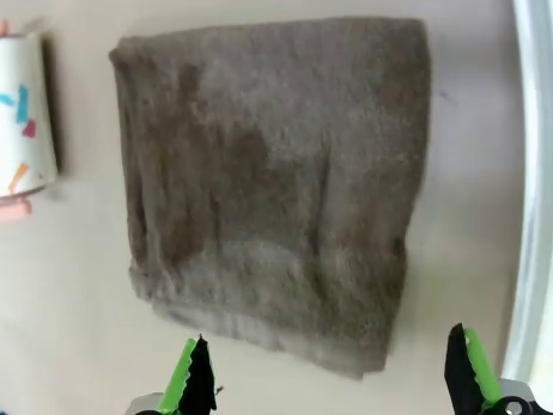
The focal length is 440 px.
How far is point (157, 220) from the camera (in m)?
0.239
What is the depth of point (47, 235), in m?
0.326
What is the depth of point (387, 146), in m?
0.168
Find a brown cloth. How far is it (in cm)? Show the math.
Pixel: (275, 135)
Edge pixels: (267, 23), (290, 352)
Apparent size = √((290 - 267)² + (352 - 23)²) = 330 px
Actual size ≈ 15.6 cm
Depth = focal length · actual size / apparent size = 440 · 15.6 / 330 = 20.8 cm
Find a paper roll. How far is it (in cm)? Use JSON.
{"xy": [17, 159], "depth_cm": 25.1}
